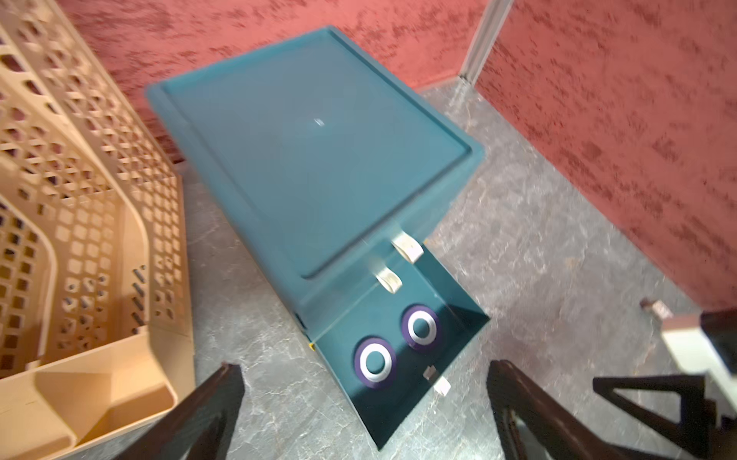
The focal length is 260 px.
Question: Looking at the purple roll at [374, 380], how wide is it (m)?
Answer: 0.055 metres

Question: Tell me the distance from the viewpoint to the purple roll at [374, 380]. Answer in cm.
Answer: 32.1 centimetres

